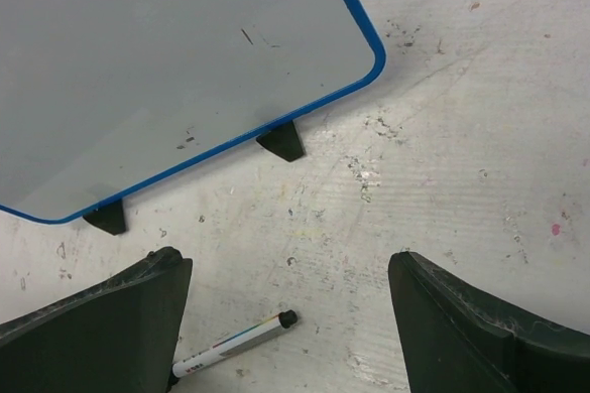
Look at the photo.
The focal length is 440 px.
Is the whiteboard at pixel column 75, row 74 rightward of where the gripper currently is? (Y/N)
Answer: N
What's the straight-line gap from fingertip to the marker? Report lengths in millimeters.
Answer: 138 millimeters
